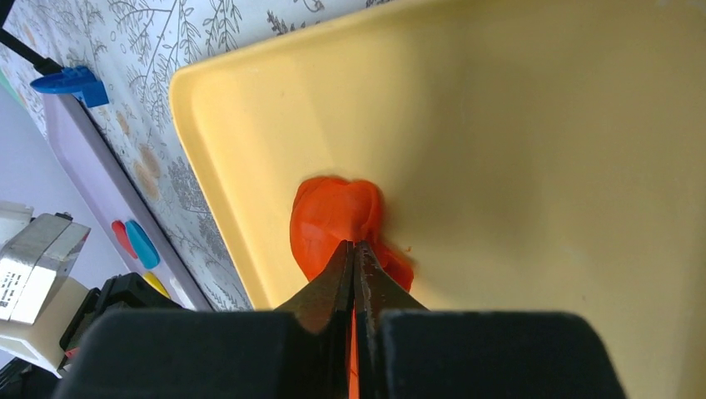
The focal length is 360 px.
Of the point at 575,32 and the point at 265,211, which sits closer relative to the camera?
the point at 575,32

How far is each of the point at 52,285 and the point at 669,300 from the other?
23.8 centimetres

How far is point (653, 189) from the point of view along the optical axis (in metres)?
0.080

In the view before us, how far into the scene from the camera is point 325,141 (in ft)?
0.463

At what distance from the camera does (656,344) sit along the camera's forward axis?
95 millimetres

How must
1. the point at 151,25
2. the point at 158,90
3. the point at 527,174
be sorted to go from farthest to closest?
the point at 158,90
the point at 151,25
the point at 527,174

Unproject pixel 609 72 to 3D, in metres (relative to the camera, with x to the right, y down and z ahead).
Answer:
(0.054, -0.028, 0.075)

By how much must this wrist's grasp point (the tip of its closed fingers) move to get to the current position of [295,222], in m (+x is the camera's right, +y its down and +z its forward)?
(-0.026, -0.010, 0.013)

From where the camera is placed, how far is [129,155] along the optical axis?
0.320 m

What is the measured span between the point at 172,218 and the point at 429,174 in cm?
27.6

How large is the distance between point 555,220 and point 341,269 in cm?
6.1

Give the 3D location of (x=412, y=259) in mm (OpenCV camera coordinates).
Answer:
(22, 22, 141)

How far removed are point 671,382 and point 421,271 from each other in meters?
0.078

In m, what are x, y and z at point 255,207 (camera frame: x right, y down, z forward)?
(-0.056, 0.002, 0.199)

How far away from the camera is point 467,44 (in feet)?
0.298

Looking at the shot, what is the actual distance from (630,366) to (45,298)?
23.7 cm

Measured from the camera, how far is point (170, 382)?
1.19 inches

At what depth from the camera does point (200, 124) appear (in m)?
0.191

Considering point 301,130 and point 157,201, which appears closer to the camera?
point 301,130

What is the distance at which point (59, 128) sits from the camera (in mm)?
392

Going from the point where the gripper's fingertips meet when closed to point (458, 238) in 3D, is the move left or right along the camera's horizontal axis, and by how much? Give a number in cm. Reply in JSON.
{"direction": "right", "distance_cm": 3.5}

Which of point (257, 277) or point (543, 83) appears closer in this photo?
point (543, 83)

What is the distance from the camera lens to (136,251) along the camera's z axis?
425mm

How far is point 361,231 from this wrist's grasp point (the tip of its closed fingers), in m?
0.011

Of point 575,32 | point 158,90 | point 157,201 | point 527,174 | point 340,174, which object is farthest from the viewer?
point 157,201

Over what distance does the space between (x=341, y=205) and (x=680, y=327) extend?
107 millimetres

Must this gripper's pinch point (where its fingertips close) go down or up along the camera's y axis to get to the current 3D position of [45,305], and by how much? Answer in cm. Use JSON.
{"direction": "down", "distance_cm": 3.3}
